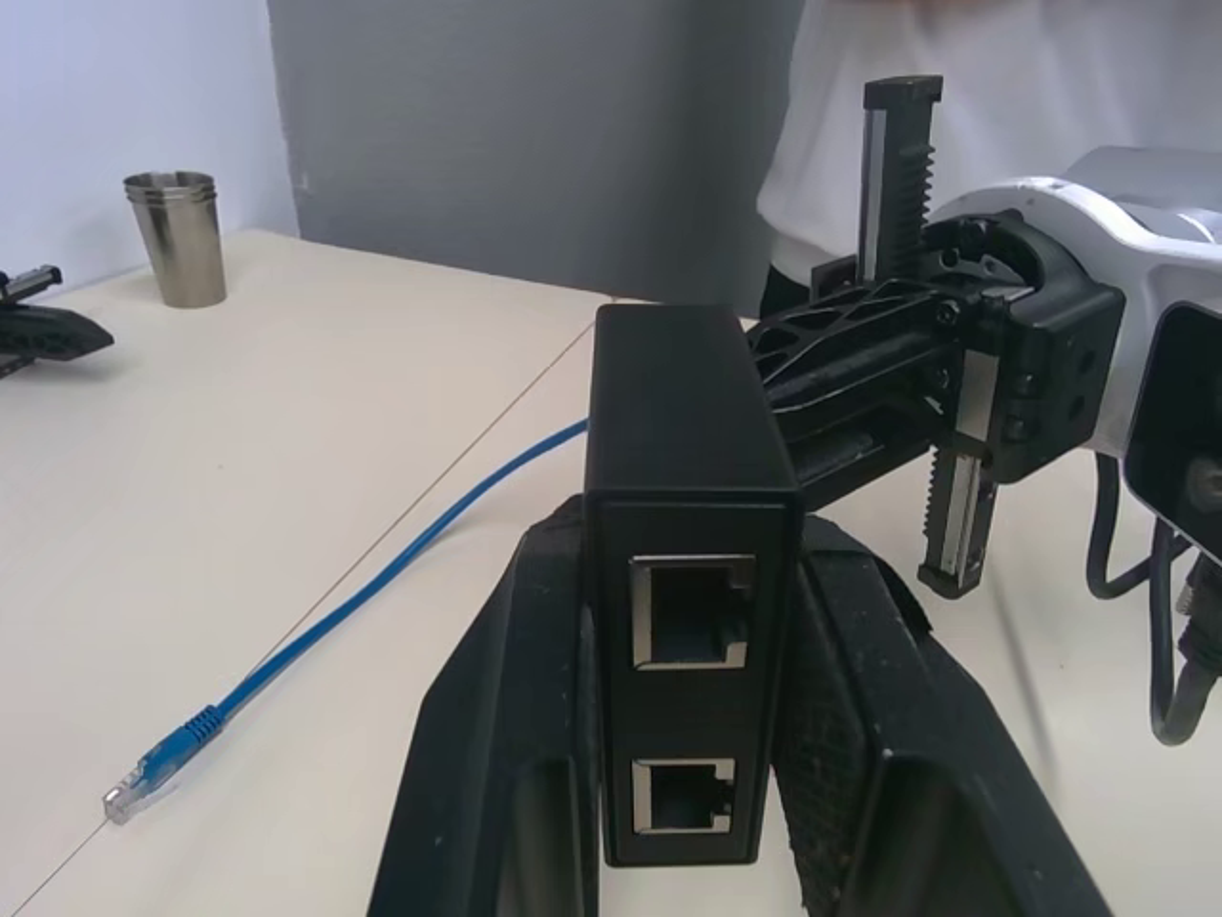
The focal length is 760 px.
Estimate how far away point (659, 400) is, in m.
0.09
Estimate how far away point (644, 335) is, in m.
0.10
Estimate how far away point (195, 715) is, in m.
0.26
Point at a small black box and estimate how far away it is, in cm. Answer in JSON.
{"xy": [694, 497], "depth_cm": 7.0}
